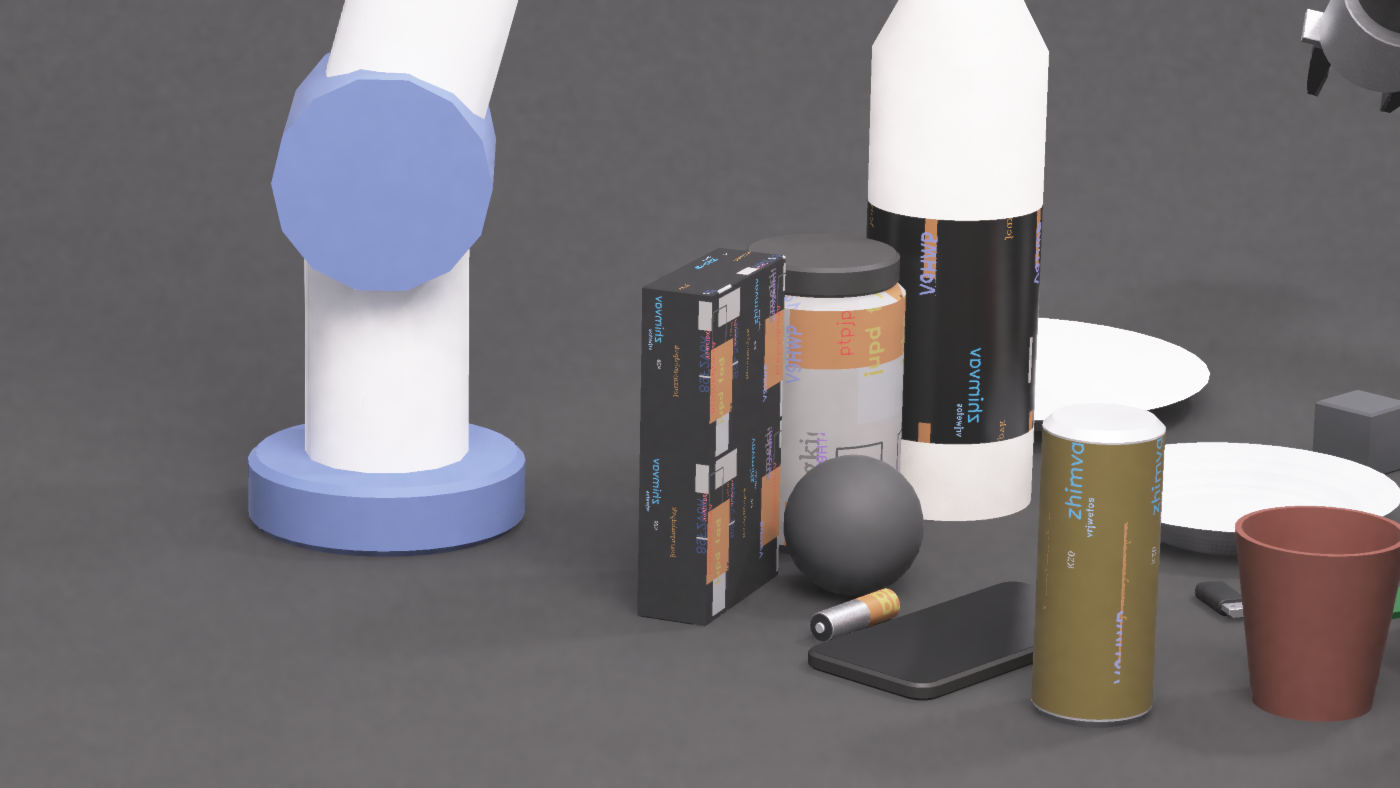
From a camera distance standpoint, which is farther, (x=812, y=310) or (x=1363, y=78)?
(x=1363, y=78)

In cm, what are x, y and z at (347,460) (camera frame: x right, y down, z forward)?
(-17.3, 3.3, 212.3)

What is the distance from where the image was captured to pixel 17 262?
105.28 inches

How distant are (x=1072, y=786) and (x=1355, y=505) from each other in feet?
1.372

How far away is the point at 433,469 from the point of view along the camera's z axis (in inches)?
83.79

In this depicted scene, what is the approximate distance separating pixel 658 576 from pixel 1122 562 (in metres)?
0.251

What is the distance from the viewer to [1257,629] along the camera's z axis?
1.899m

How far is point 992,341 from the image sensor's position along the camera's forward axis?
7.086 ft

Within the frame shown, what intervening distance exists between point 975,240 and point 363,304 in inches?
11.97

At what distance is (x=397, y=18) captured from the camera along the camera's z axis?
2.063 m

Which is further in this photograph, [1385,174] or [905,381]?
[1385,174]

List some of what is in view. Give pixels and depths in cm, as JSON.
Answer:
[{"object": "can", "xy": [1098, 564], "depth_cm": 186.2}, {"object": "cup", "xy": [1316, 607], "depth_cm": 187.7}]

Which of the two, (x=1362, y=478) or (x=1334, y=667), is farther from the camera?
(x=1362, y=478)

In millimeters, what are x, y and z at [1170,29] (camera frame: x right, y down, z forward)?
(381, -295, 3515)

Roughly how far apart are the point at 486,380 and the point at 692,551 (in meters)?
0.445

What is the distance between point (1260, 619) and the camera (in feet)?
6.218

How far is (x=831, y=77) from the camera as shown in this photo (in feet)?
10.807

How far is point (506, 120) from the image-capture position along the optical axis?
122.71 inches
